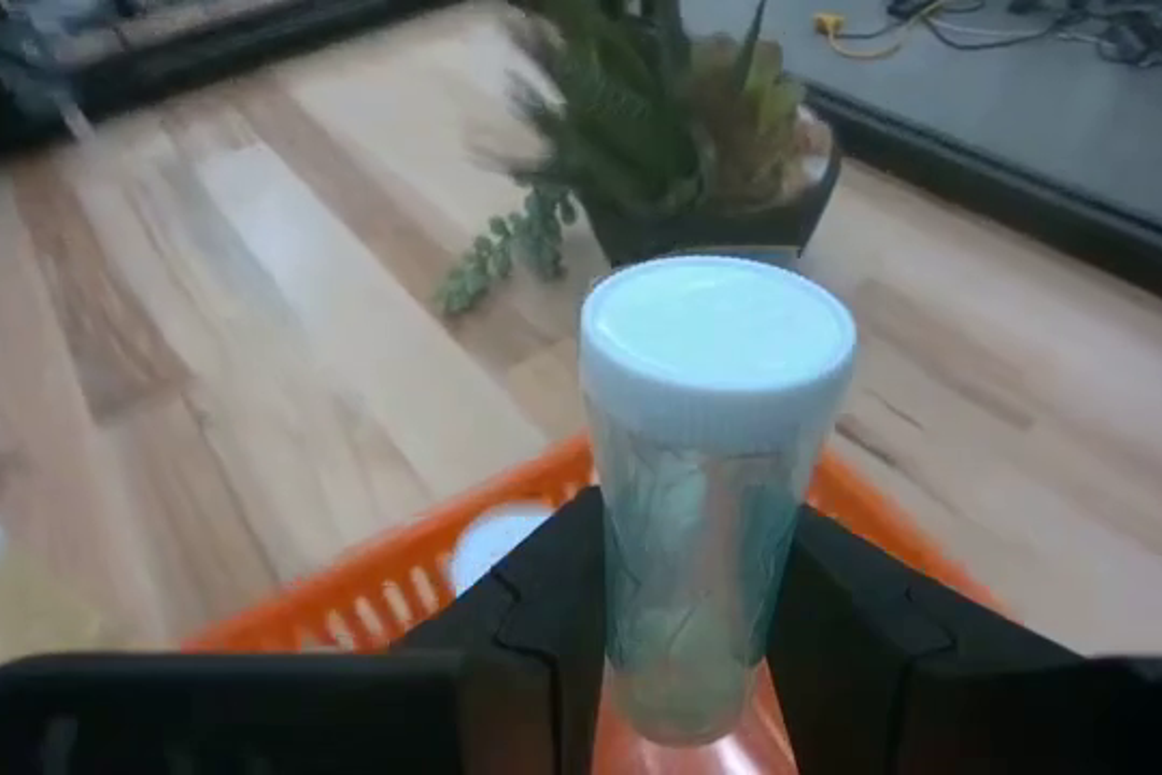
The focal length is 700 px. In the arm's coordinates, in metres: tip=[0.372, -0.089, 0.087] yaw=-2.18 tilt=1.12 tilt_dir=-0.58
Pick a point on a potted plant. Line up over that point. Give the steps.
Potted plant: pixel (674, 130)
Spot straight below the gripper: (680, 509)
Offset right in the picture ≈ 0.008 m
Offset up in the picture ≈ 0.152 m
Picture right, in the arm's axes = (cos(yaw), sin(yaw)) = (cos(-2.18), sin(-2.18)) = (-0.572, -0.820)
Picture up, in the arm's axes = (-sin(yaw), cos(yaw)) = (0.820, -0.572)
Move = offset right * picture right + offset up * picture up = 0.008 * (-0.572, -0.820) + 0.152 * (0.820, -0.572) = (0.120, -0.094) m
New position = tip + move = (0.372, -0.089) + (0.120, -0.094) = (0.492, -0.183) m
Distance to move = sqrt(0.120^2 + (-0.094)^2) = 0.152 m
Lined up before moving (within 0.02 m)? 0.152 >= 0.02, so no
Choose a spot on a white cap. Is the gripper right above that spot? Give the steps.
White cap: pixel (717, 326)
Spot straight below the gripper: (680, 509)
Offset right in the picture ≈ 0.003 m
Offset up in the picture ≈ -0.004 m
Picture right, in the arm's axes = (cos(yaw), sin(yaw)) = (cos(-2.18), sin(-2.18)) = (-0.572, -0.820)
Picture up, in the arm's axes = (-sin(yaw), cos(yaw)) = (0.820, -0.572)
Move = offset right * picture right + offset up * picture up = 0.003 * (-0.572, -0.820) + (-0.004) * (0.820, -0.572) = (-0.005, 0.000) m
New position = tip + move = (0.372, -0.089) + (-0.005, 0.000) = (0.367, -0.089) m
Distance to move = sqrt((-0.005)^2 + 0.000^2) = 0.005 m
Lined up (within 0.02 m)? 0.005 < 0.02, so yes
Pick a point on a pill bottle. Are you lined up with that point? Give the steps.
Pill bottle: pixel (709, 496)
Spot straight below the gripper: (680, 509)
Offset right in the picture ≈ 0.001 m
Offset up in the picture ≈ -0.017 m
Picture right, in the arm's axes = (cos(yaw), sin(yaw)) = (cos(-2.18), sin(-2.18)) = (-0.572, -0.820)
Picture up, in the arm's axes = (-sin(yaw), cos(yaw)) = (0.820, -0.572)
Move = offset right * picture right + offset up * picture up = 0.001 * (-0.572, -0.820) + (-0.017) * (0.820, -0.572) = (-0.015, 0.009) m
New position = tip + move = (0.372, -0.089) + (-0.015, 0.009) = (0.357, -0.080) m
Distance to move = sqrt((-0.015)^2 + 0.009^2) = 0.017 m
Lined up (within 0.02 m)? 0.017 < 0.02, so yes
